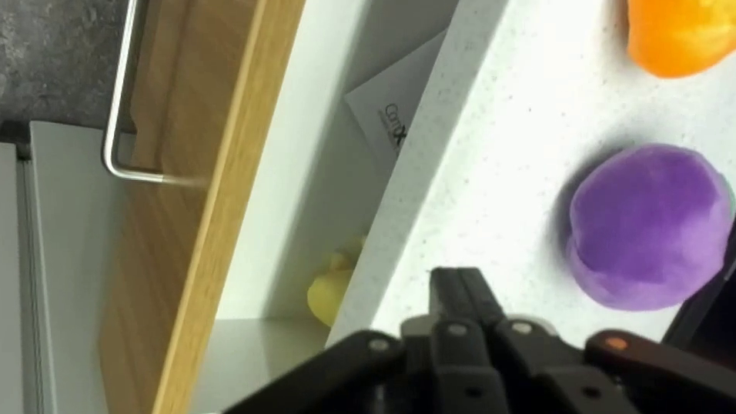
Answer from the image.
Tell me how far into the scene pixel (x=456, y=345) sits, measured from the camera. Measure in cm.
About 12.1 cm.

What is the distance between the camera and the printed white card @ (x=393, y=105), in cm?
Its depth is about 39.5 cm.

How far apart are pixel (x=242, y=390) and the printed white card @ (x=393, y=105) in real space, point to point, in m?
About 0.216 m, straight-line.

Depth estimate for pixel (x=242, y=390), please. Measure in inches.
Maybe 14.1 in.

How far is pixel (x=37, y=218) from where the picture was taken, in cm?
Approximately 68.6 cm.

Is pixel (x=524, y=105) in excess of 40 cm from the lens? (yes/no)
no

